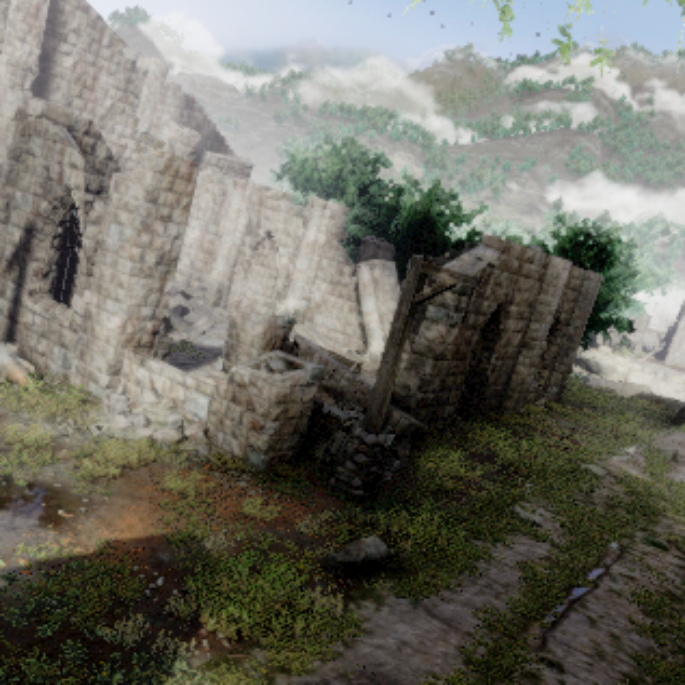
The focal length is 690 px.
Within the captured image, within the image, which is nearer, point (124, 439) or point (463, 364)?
point (124, 439)

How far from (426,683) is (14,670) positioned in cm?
447

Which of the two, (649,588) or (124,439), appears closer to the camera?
(649,588)

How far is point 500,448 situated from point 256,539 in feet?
35.8

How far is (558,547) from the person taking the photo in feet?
44.0

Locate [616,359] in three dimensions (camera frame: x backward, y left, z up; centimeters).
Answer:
(-6987, -2750, -181)

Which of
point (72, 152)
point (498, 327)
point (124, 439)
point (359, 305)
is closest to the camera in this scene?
point (124, 439)

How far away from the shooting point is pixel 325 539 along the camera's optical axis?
11.3m

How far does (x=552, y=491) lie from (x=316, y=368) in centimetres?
687

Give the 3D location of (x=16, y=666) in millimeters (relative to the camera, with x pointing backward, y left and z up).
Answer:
(-6732, 3256, -3239)

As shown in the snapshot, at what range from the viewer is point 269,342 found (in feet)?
65.6

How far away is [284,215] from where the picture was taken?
3134 centimetres

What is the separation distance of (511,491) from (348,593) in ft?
25.3

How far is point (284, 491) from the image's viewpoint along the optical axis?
42.0ft

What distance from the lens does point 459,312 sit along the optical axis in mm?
19438

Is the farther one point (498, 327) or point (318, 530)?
point (498, 327)

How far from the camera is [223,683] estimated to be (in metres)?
7.16

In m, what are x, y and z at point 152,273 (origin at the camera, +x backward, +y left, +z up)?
(-15.80, 4.35, 1.57)

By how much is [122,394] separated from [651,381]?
201ft

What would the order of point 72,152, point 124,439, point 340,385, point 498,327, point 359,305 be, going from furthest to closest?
1. point 359,305
2. point 498,327
3. point 340,385
4. point 72,152
5. point 124,439

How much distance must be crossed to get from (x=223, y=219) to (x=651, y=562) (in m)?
24.6

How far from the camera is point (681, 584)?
13.3 metres

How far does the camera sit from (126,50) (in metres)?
31.0
